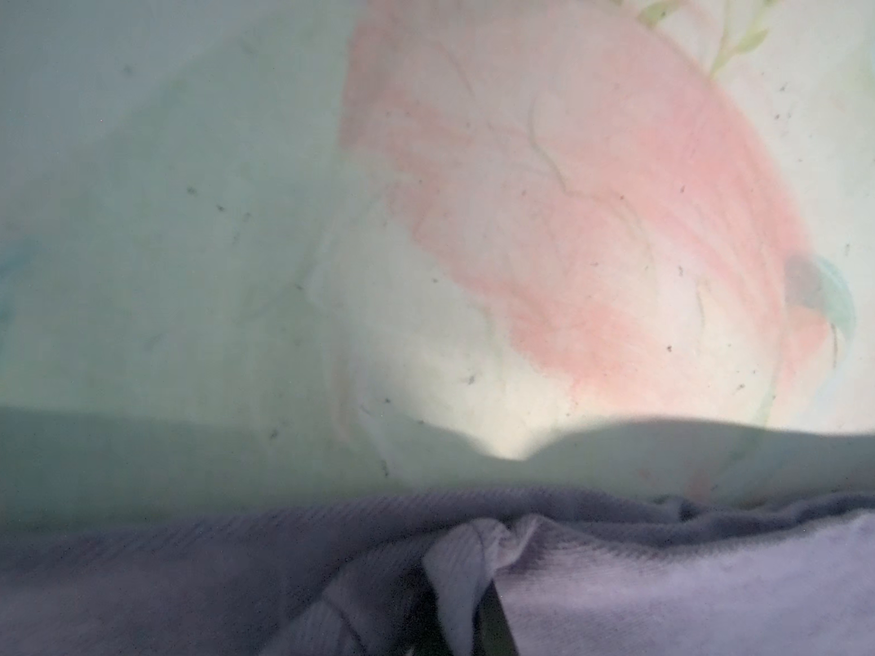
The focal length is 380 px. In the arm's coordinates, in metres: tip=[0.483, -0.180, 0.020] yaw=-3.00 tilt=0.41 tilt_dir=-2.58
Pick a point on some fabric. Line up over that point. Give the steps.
Fabric: at (819, 585)
Where the gripper would land: (451, 556)
Error right in the picture ≈ 0.141 m
Error up in the picture ≈ -0.043 m
Picture right, in the arm's axes = (cos(yaw), sin(yaw)) = (cos(-3.00), sin(-3.00)) = (-0.990, -0.141)
Picture up, in the arm's axes = (-sin(yaw), cos(yaw)) = (0.141, -0.990)
Move = error right × picture right + error up × picture up = 0.141 × (-0.990, -0.141) + (-0.043) × (0.141, -0.990) = (-0.146, 0.023) m
Target = tip + move = (0.483, -0.180) + (-0.146, 0.023) = (0.337, -0.157) m
Length of the move = √((-0.146)² + 0.023²) = 0.148 m
Lined up before the move (within 0.02 m)? 0.148 ≥ 0.02, so no
